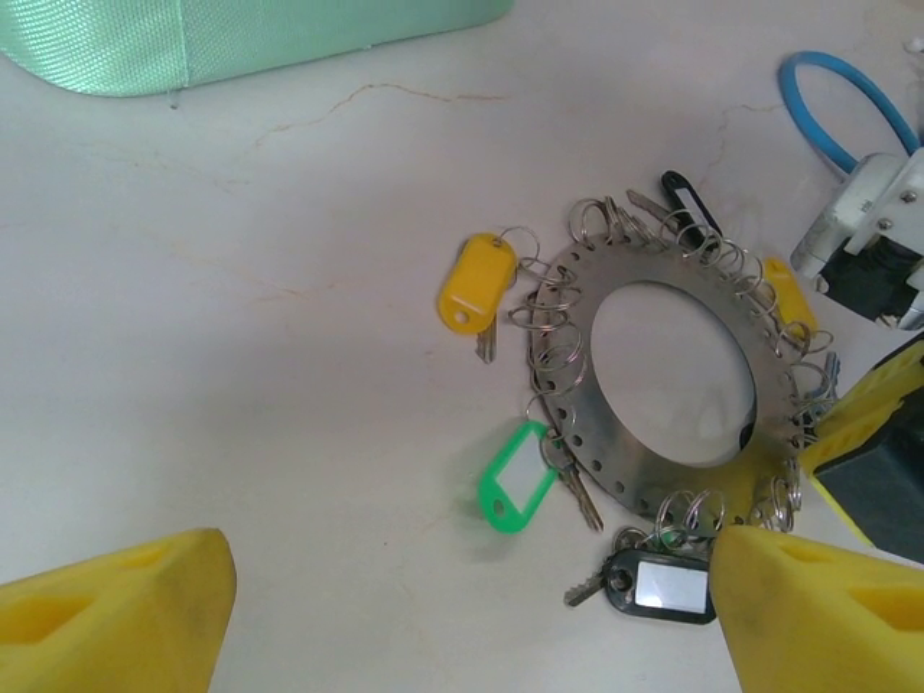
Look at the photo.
If someone who confuses left with right were asked to point at the object on the left here, which would they point at, the yellow tag at column 794, row 306 or the silver key at column 485, row 350?

The yellow tag

To guard the yellow tag at column 794, row 306 against a sideways collision with the yellow-tagged key at column 485, row 266, on which side of the yellow tag at column 794, row 306 should a bumper go, right or left?

Left

